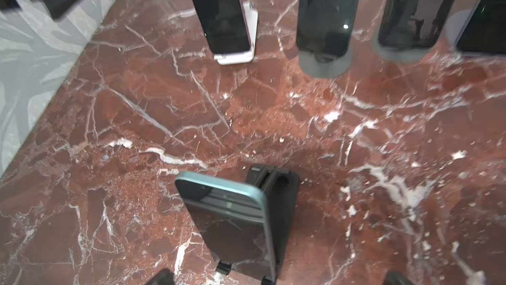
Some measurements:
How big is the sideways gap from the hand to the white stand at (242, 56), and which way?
left by 0.051 metres
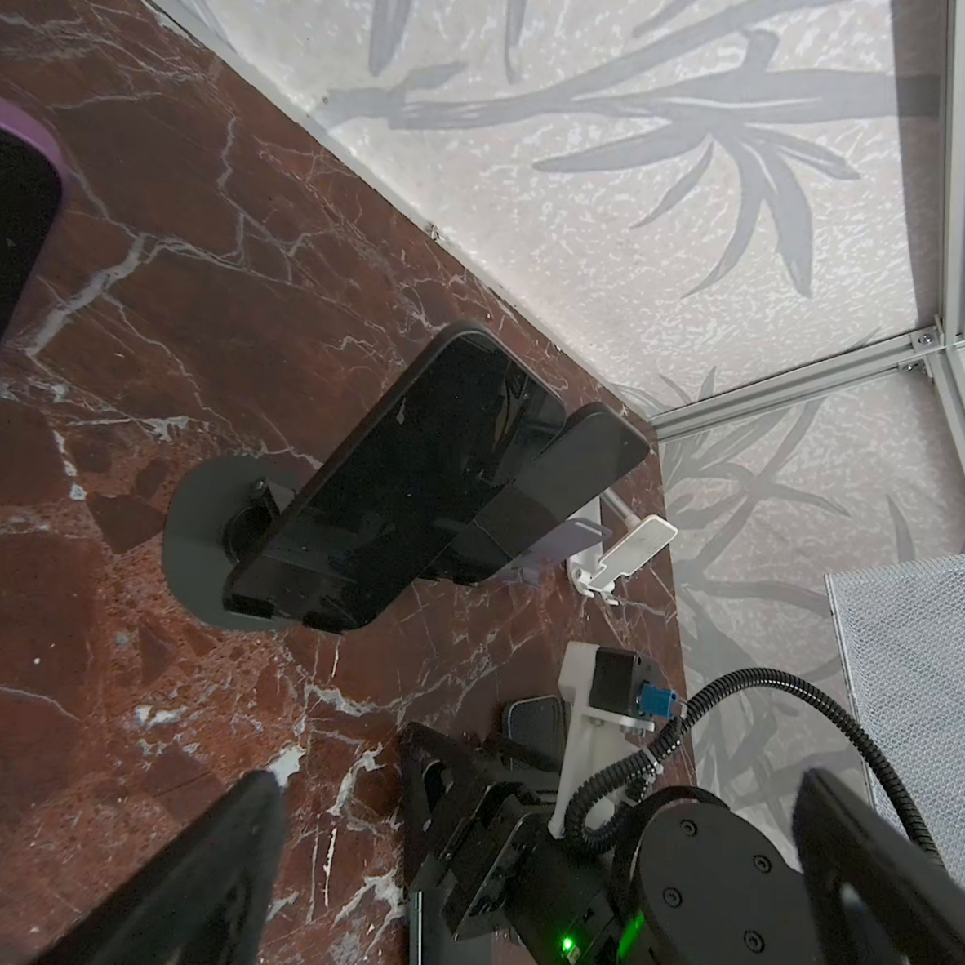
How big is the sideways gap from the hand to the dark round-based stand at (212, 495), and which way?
left by 0.158 metres
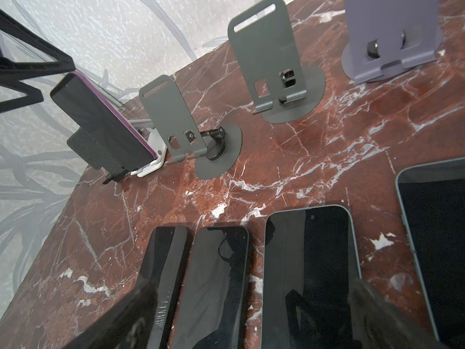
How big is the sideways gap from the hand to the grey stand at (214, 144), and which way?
left by 0.048 metres
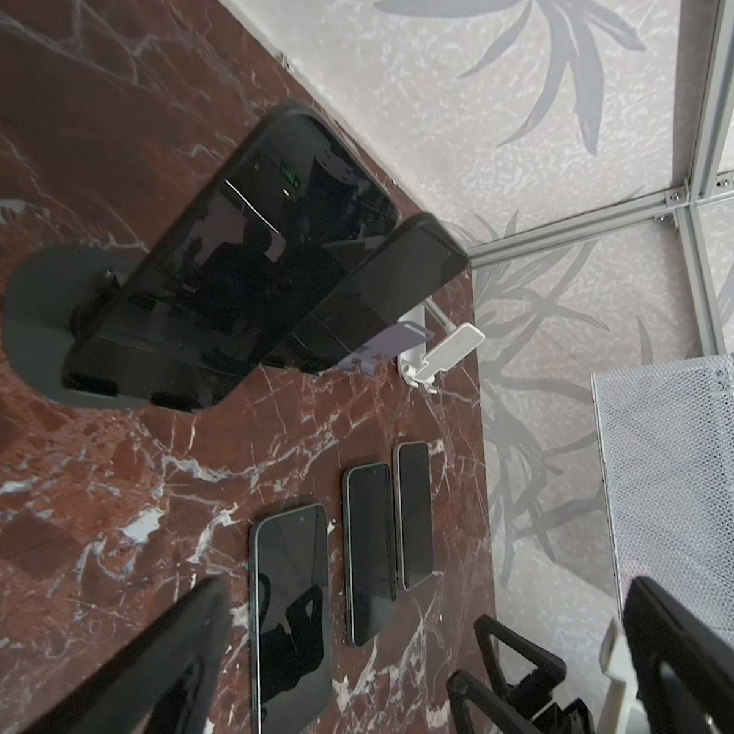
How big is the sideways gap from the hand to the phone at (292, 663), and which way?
left by 0.097 metres
